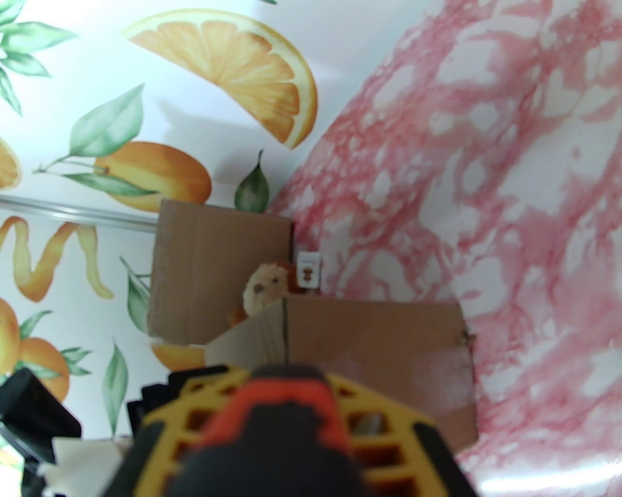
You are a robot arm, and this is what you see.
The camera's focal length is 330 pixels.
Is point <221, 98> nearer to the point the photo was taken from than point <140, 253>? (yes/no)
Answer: yes
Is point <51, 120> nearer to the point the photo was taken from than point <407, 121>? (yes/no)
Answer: no
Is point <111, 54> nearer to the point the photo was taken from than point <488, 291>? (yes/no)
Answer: no
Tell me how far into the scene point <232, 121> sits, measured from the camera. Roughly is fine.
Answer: About 52 centimeters.
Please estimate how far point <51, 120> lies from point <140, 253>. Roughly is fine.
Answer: 44 centimeters
